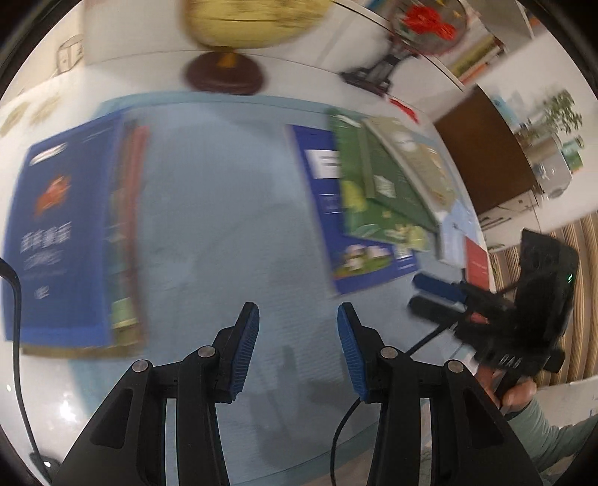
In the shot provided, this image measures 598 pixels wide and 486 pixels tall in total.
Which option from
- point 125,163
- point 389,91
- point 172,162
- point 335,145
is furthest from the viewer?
point 389,91

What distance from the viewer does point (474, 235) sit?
0.43 metres

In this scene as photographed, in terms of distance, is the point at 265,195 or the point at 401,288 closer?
the point at 265,195

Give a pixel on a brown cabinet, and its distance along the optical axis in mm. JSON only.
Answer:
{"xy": [482, 157], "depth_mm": 501}

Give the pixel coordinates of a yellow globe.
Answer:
(246,22)

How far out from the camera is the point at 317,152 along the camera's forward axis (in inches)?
10.86

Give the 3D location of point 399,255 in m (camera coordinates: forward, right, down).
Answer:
(0.286, 0.137, 0.008)

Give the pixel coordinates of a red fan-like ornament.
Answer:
(422, 22)

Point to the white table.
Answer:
[45,381]

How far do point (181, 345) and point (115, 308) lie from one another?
6.2 cm

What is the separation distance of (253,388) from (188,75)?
39.5cm

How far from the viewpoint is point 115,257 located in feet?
0.47

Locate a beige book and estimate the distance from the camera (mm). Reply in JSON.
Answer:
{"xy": [415, 160], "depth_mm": 364}

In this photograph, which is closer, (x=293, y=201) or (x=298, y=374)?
(x=298, y=374)

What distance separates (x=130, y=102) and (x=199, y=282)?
25.1cm

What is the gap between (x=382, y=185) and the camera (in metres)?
0.30

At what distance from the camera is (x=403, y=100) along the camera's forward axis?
52.3 cm

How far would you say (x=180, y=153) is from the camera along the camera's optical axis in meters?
0.20

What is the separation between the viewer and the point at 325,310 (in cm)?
22.1

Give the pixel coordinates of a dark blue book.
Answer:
[60, 232]

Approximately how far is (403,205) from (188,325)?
12.31 inches

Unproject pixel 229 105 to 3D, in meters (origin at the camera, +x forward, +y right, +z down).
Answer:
(0.244, -0.086, -0.183)

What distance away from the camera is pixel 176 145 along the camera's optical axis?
20.1 cm
